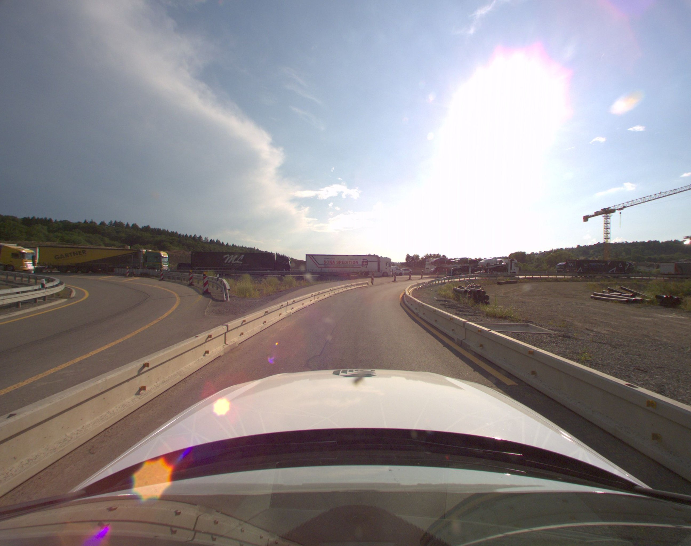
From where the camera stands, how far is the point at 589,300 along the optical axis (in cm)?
2259

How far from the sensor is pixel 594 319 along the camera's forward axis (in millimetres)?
10403

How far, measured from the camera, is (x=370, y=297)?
16955mm

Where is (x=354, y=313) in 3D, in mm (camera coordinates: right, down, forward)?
(163, 1574, 9744)

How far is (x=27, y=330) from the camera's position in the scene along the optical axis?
291 inches

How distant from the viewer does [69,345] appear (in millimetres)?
5697

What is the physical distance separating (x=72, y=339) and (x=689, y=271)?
10880 centimetres

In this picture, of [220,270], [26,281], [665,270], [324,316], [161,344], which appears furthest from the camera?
[665,270]

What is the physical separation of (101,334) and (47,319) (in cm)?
494

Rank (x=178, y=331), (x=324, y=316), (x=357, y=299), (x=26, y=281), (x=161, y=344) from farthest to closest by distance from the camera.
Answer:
(x=26, y=281) > (x=357, y=299) > (x=324, y=316) > (x=178, y=331) > (x=161, y=344)

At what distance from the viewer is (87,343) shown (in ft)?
19.0

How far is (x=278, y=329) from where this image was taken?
6976 millimetres

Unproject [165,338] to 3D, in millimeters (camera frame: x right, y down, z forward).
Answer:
(-4276, 1533, 5976)

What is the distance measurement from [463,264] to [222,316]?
52462mm

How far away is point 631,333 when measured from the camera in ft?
25.9

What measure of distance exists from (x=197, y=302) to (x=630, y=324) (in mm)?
18114

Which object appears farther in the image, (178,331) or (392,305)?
(392,305)

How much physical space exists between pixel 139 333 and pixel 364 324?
19.5 feet

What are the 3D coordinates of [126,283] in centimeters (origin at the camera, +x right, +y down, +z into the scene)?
(-2430, 127, 2805)

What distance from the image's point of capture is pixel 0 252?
3839 cm

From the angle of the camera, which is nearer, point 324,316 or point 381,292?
point 324,316

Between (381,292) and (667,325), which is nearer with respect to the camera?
(667,325)

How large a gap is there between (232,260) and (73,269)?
2316cm
